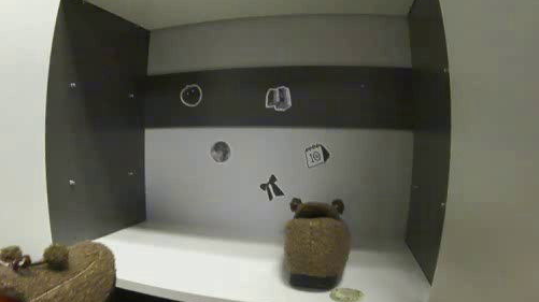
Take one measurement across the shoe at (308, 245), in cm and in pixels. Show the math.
True span ≈ 7.5 cm
Opposite edges: (283, 245), (350, 245)
Span in pixels = 350 − 283 = 67 px
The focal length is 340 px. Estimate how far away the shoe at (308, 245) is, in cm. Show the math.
Depth = focal length × true span / span in pixels = 340 × 7.5 / 67 = 38.1 cm
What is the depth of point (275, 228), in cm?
61.5
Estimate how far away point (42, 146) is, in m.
0.40
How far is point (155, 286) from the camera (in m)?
0.38
